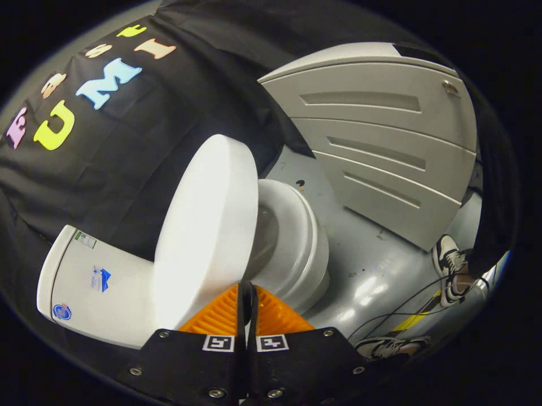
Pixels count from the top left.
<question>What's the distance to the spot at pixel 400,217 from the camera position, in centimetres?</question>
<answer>37.7</answer>
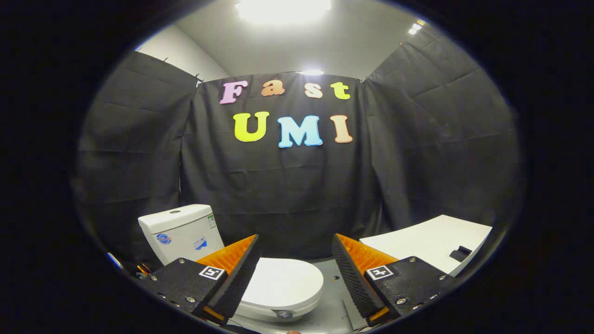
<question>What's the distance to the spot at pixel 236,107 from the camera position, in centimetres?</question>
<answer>121.7</answer>
